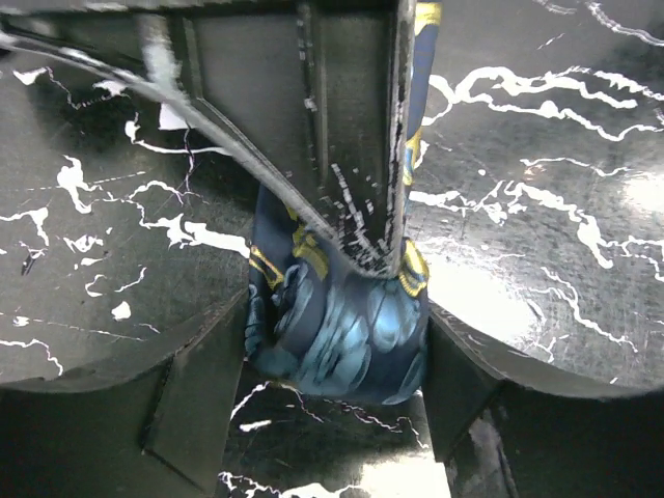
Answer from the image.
depth at pixel <168, 260> ... 154 millimeters
depth at pixel <344, 295> ... 116 millimeters
depth at pixel <184, 84> ... 99 millimeters
depth at pixel <442, 133> ... 170 millimeters
depth at pixel <79, 163> ... 157 millimeters
depth at pixel <426, 455> ... 150 millimeters
depth to pixel <427, 259> ... 161 millimeters
